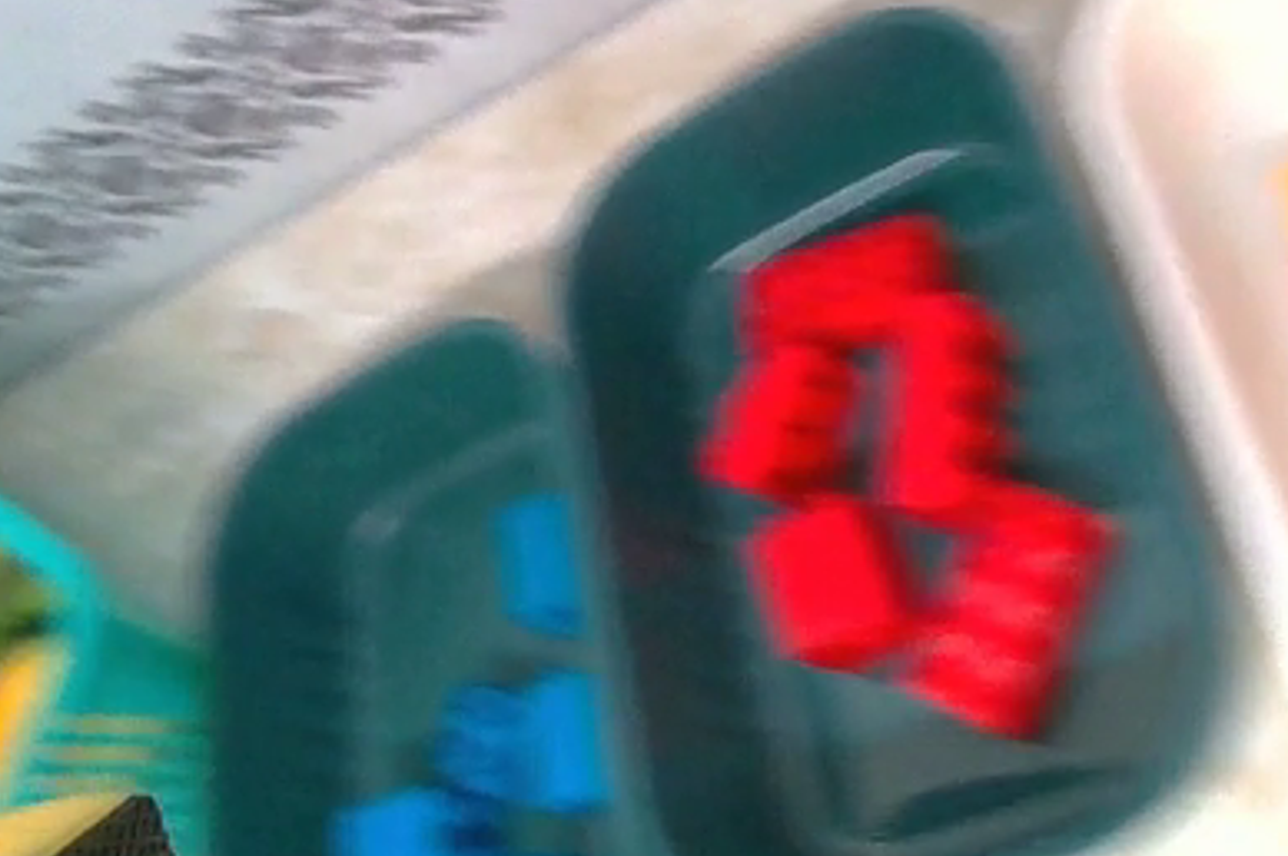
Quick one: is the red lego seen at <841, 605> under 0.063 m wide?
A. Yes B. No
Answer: A
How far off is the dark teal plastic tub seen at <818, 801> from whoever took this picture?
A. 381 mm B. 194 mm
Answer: A
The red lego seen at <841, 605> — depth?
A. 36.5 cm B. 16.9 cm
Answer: A
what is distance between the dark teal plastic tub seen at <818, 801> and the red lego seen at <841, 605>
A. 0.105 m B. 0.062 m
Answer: B
